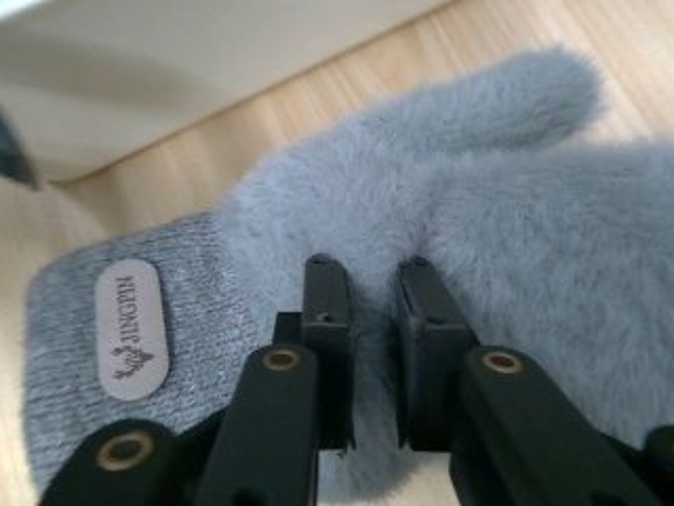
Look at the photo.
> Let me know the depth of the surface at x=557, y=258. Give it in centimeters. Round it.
10 centimeters
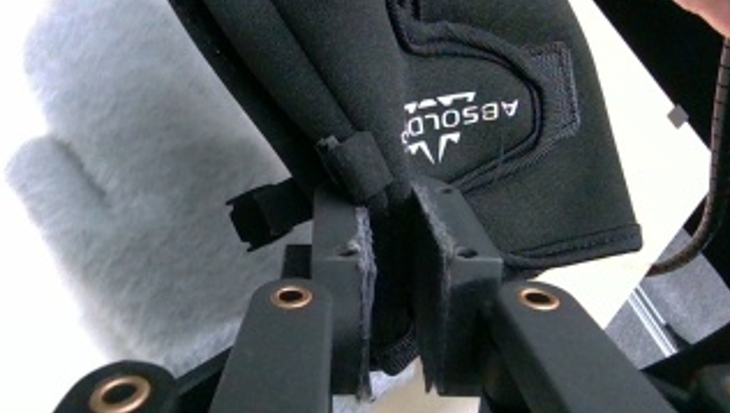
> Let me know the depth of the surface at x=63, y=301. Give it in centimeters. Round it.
20 centimeters
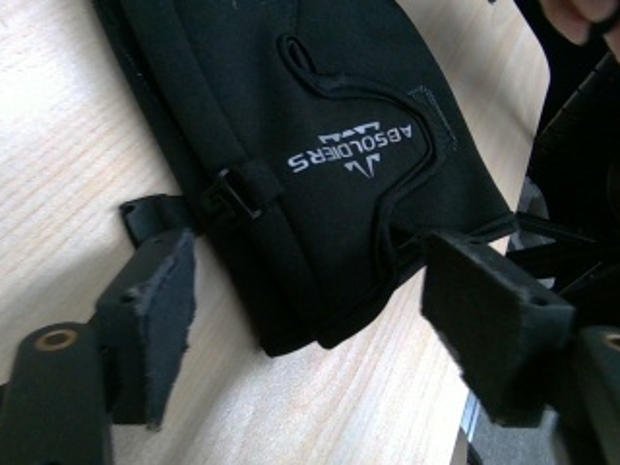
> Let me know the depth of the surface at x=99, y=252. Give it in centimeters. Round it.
10 centimeters
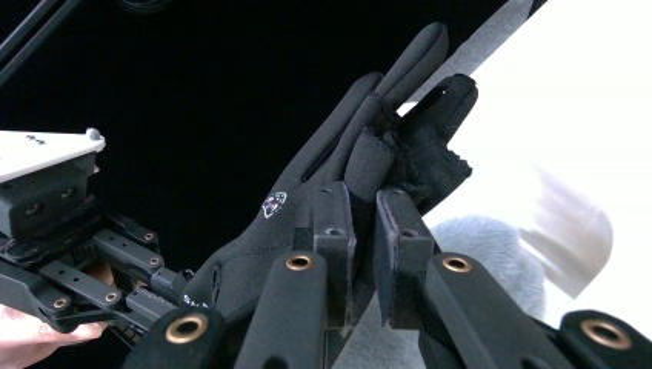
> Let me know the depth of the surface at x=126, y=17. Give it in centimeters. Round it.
67 centimeters
